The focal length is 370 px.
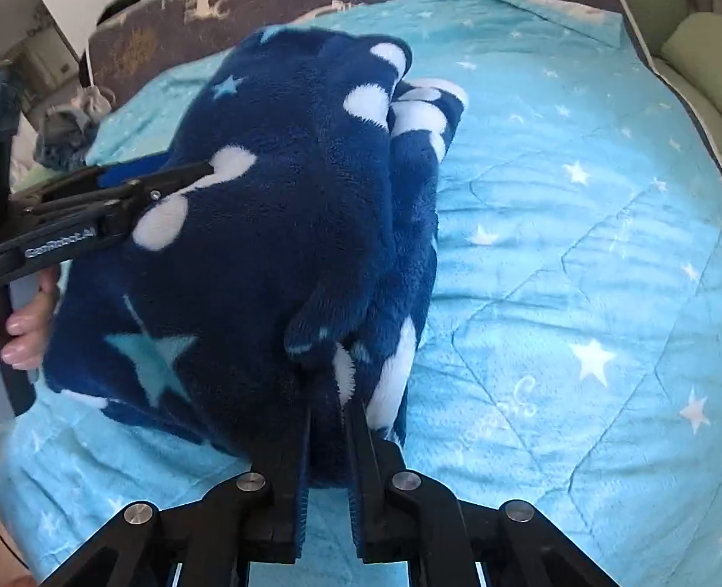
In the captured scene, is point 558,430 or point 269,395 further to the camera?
point 558,430

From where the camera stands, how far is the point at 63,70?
2.201m

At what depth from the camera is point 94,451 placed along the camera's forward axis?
0.584ft

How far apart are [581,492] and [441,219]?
6.97 inches

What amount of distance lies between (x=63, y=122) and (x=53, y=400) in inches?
53.34

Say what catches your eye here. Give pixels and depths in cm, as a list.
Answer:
- garment (267, 233): 12.0 cm

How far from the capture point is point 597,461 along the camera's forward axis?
0.134 m

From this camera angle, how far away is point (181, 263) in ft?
0.380

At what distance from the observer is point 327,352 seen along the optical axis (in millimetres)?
115

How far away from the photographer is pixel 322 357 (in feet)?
0.378

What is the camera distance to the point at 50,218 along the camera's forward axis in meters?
0.102

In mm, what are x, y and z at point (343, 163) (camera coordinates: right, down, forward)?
(-6, -48, 131)

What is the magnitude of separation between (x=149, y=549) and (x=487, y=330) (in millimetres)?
172

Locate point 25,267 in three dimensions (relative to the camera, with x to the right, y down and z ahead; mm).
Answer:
(-128, -13, 98)

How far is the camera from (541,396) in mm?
158

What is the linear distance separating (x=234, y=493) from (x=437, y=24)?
2.847 ft

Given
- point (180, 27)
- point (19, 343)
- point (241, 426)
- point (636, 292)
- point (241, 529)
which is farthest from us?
point (180, 27)

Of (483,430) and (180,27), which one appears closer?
(483,430)
